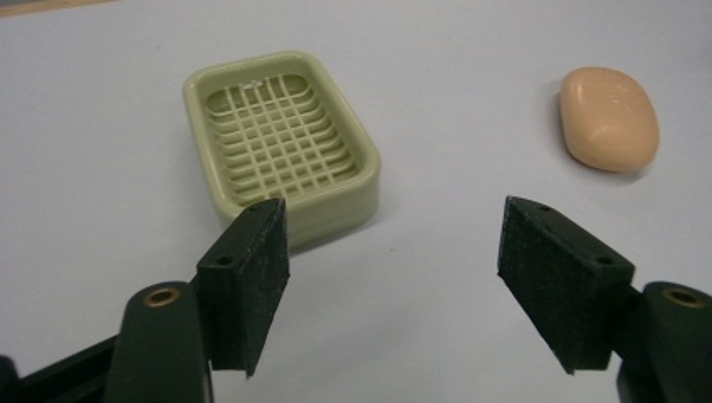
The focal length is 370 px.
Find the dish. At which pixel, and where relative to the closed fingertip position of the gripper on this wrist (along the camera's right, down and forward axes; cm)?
(282, 140), offset (-5.3, -4.4, 10.2)

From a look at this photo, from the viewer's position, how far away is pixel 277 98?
0.24 meters

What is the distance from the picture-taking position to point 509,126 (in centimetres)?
24.9

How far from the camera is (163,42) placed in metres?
0.29

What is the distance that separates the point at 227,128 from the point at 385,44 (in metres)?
0.16

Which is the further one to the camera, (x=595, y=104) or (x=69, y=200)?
(x=595, y=104)

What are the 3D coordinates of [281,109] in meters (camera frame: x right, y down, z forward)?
(-0.046, -0.056, 0.224)

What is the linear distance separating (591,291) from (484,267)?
0.12 m

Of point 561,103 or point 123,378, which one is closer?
point 123,378

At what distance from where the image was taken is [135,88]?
0.845ft

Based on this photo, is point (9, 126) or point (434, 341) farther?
point (9, 126)

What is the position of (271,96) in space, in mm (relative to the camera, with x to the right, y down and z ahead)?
(-55, -68, 233)

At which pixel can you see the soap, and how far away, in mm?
(608, 116), 225 mm

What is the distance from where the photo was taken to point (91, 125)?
235 mm

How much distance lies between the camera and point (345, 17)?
32.4 centimetres

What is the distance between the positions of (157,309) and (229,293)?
0.01 metres

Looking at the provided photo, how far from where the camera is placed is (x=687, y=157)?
24.0cm

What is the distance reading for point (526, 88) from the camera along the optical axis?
275 millimetres

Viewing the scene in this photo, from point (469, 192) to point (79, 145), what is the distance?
240 mm
